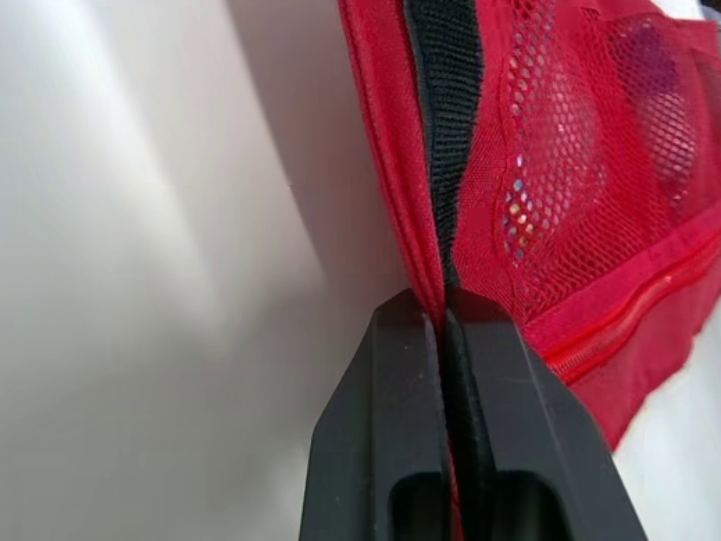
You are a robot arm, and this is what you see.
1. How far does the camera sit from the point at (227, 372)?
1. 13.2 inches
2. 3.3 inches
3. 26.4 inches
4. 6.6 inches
2
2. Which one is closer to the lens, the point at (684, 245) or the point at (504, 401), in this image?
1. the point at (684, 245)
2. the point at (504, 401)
2
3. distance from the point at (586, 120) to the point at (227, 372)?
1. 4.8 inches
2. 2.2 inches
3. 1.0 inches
1
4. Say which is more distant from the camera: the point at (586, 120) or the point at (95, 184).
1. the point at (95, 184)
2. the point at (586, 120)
2
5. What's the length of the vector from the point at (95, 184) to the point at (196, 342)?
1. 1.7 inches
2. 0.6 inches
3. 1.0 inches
3
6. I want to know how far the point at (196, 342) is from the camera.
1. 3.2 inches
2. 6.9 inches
1
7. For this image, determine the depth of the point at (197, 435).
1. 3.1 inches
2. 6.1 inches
1
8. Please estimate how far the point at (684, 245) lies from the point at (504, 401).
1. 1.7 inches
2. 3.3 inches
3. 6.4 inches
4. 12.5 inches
3
